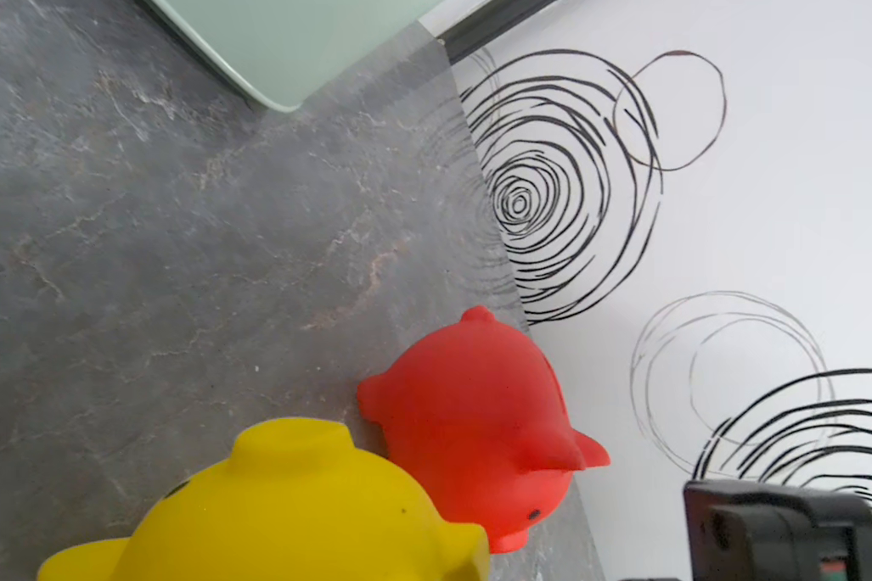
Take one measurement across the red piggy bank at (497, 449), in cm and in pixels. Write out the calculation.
Actual span ~ 10.8 cm
Edges: (418, 341), (546, 516)
Span in the image = sqrt((546 - 418)**2 + (516 - 341)**2) = 217 px
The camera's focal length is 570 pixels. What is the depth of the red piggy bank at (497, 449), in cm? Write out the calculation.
Depth = focal length * actual span / span in the image = 570 * 10.8 / 217 = 28.4 cm
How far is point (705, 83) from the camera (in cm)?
63.0
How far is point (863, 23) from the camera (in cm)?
56.2
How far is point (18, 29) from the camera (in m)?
0.209
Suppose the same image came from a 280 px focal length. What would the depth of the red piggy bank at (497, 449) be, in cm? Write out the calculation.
Depth = focal length * actual span / span in the image = 280 * 10.8 / 217 = 13.9 cm
